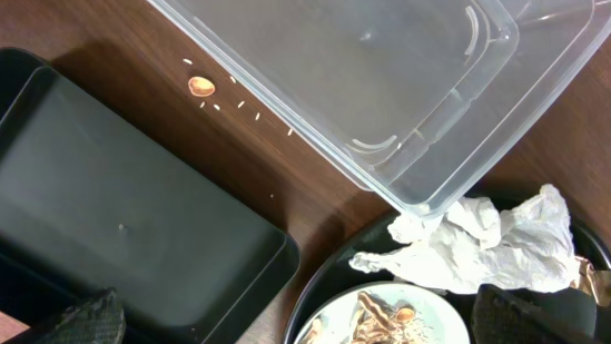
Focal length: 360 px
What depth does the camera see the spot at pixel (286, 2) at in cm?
The camera is 28.9 cm from the spot at pixel (286, 2).
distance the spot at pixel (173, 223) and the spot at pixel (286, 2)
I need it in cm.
It comes to 21.0 cm.
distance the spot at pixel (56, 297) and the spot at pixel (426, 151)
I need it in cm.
I get 35.5 cm.
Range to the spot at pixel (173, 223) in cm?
32.1 cm.
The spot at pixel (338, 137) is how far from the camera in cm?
31.7 cm.
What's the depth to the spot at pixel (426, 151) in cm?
31.7 cm or so.
